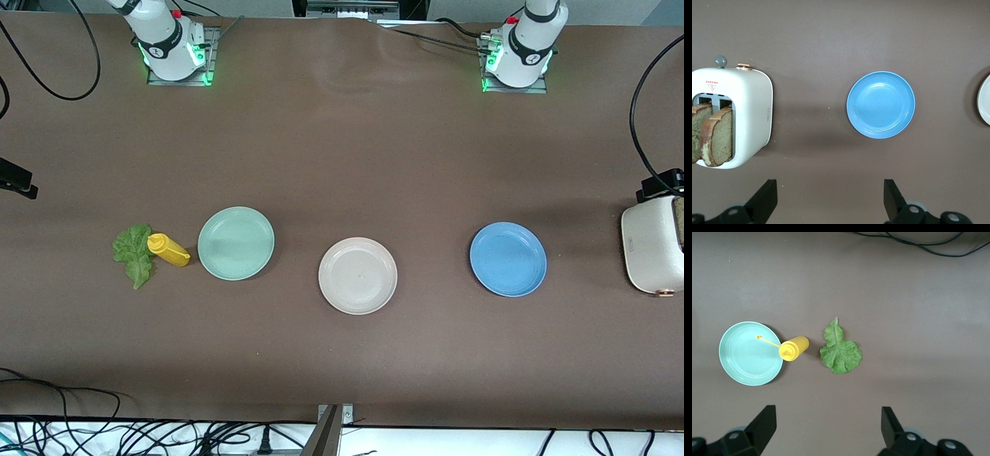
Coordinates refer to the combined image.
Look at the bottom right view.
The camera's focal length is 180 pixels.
How far does the camera sit from the yellow squeeze bottle at <793, 349>? A rough figure will do.
41 centimeters
Looking at this photo, what's the depth of the green lettuce leaf at <840, 351>? A rough figure will do.
55 centimeters
For alignment with the yellow squeeze bottle at <793, 349>, what lateral step should the arm take? A rough figure will do.
Left by 10 centimeters
